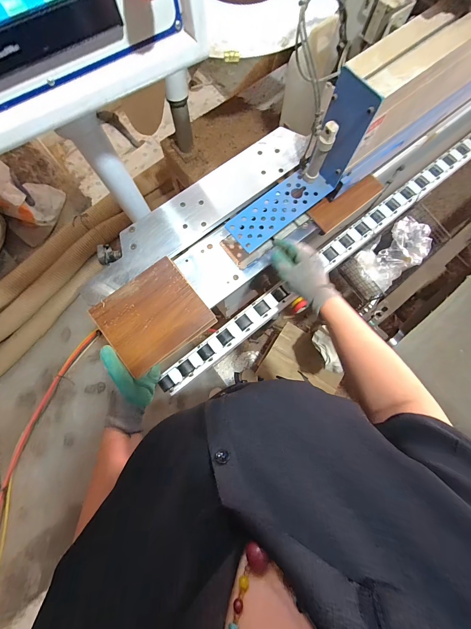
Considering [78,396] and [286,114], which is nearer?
[286,114]

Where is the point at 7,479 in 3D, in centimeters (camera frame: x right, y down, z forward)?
(-119.1, 85.9, 130.6)

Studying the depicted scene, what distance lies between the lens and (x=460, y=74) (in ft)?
1.451

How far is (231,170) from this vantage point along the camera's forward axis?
557mm

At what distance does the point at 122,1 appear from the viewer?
27.8 cm

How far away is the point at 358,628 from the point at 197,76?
2.433 metres

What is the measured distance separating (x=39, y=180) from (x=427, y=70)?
202.9cm

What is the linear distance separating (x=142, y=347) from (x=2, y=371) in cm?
157.1

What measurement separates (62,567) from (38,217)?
189.1 cm

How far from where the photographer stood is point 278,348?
117.5 cm

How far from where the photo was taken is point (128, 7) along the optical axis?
284mm

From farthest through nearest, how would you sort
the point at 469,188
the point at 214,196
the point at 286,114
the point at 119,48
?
the point at 469,188
the point at 286,114
the point at 214,196
the point at 119,48

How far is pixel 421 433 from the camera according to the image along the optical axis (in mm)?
256

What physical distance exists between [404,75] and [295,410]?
1.504 ft

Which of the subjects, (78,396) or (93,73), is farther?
(78,396)

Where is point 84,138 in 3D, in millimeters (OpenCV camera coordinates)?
(-251, -292, 416)

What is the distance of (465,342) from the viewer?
28.15 inches

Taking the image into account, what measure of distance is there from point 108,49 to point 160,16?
0.248 feet

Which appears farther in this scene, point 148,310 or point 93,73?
point 148,310

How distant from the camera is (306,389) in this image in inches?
11.25

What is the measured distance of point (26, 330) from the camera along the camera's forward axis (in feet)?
4.874

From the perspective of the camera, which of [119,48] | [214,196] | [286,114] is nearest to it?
[119,48]

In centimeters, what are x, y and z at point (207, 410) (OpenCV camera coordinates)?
(-3.0, 10.4, 27.1)
